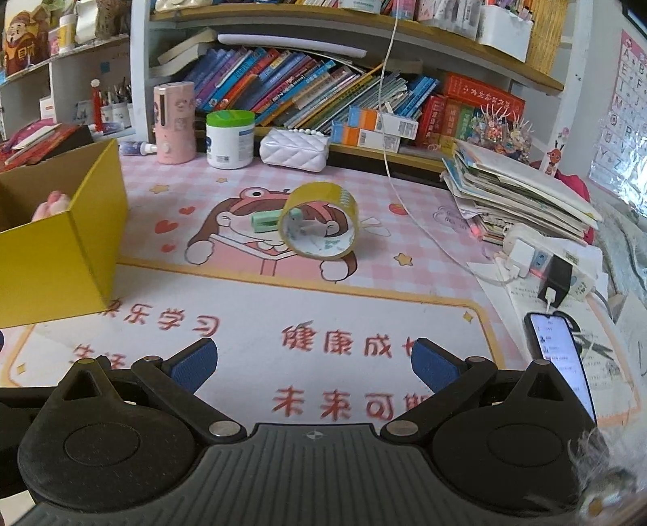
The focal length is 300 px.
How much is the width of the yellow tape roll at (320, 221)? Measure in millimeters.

Around 94 millimeters, I'd say.

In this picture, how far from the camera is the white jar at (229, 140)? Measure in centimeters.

Somewhere near 48.2 centimeters.

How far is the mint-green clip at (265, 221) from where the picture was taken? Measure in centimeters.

Looks like 37.0 centimeters.

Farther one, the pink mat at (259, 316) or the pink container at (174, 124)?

I'd go with the pink container.

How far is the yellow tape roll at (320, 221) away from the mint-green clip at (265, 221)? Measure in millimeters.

85 millimeters

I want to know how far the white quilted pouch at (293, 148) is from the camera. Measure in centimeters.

That's 50.5 centimeters.

